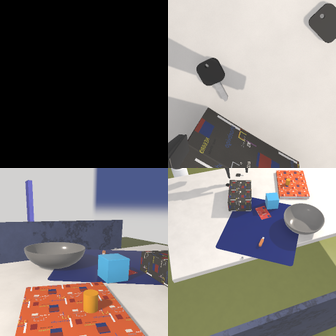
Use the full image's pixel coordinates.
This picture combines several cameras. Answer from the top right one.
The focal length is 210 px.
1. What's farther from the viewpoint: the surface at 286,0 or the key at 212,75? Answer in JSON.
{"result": "key at 212,75"}
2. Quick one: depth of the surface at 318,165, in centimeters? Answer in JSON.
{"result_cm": 21.6}
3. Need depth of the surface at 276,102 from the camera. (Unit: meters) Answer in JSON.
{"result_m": 0.190}
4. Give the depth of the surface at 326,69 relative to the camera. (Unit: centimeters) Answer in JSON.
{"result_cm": 17.1}
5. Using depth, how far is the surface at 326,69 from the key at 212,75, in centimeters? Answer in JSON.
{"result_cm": 10.0}
